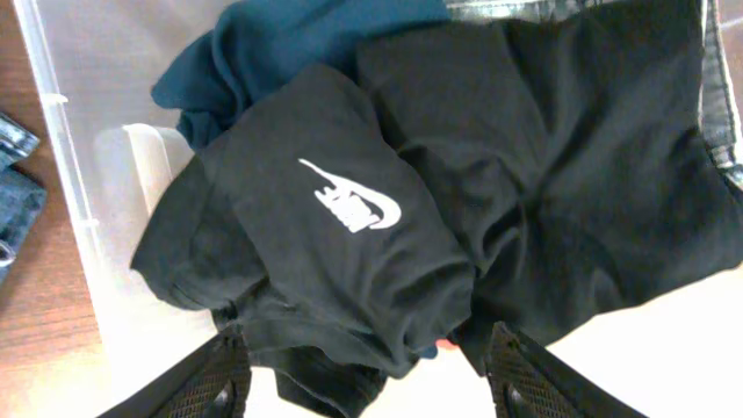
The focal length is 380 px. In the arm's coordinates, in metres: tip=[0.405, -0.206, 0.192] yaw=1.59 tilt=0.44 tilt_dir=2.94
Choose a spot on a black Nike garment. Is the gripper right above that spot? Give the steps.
Black Nike garment: at (344, 279)
Going straight down, the gripper lands at: (352, 277)
Offset right in the image ~ -0.004 m
Offset up in the image ~ -0.001 m
Image right, in the arm's axes = (cos(yaw), sin(yaw)) = (cos(1.59), sin(1.59)) = (-0.019, 1.000)
Image up, in the arm's axes = (-sin(yaw), cos(yaw)) = (-1.000, -0.019)
Move = offset right * image right + offset up * image up = -0.004 * (-0.019, 1.000) + (-0.001) * (-1.000, -0.019) = (0.001, -0.004) m
New position = tip + move = (0.405, -0.206) + (0.001, -0.004) = (0.406, -0.210) m
Length of the move = sqrt(0.001**2 + (-0.004)**2) = 0.004 m
Lined up (within 0.02 m)? 0.004 < 0.02, so yes
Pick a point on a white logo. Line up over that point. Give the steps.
White logo: at (341, 201)
Going straight down, the gripper lands at: (352, 277)
Offset right in the image ~ -0.005 m
Offset up in the image ~ 0.035 m
Image right, in the arm's axes = (cos(yaw), sin(yaw)) = (cos(1.59), sin(1.59)) = (-0.019, 1.000)
Image up, in the arm's axes = (-sin(yaw), cos(yaw)) = (-1.000, -0.019)
Move = offset right * image right + offset up * image up = -0.005 * (-0.019, 1.000) + 0.035 * (-1.000, -0.019) = (-0.035, -0.006) m
New position = tip + move = (0.405, -0.206) + (-0.035, -0.006) = (0.370, -0.212) m
Length of the move = sqrt((-0.035)**2 + (-0.006)**2) = 0.036 m
Already lined up (within 0.02 m)? 0.036 >= 0.02, so no
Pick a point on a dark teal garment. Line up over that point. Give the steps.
Dark teal garment: at (272, 36)
Going straight down, the gripper lands at: (352, 277)
Offset right in the image ~ -0.044 m
Offset up in the image ~ 0.131 m
Image right, in the arm's axes = (cos(yaw), sin(yaw)) = (cos(1.59), sin(1.59)) = (-0.019, 1.000)
Image up, in the arm's axes = (-sin(yaw), cos(yaw)) = (-1.000, -0.019)
Move = offset right * image right + offset up * image up = -0.044 * (-0.019, 1.000) + 0.131 * (-1.000, -0.019) = (-0.130, -0.046) m
New position = tip + move = (0.405, -0.206) + (-0.130, -0.046) = (0.275, -0.252) m
Length of the move = sqrt((-0.130)**2 + (-0.046)**2) = 0.138 m
Already lined up (within 0.02 m)? 0.138 >= 0.02, so no
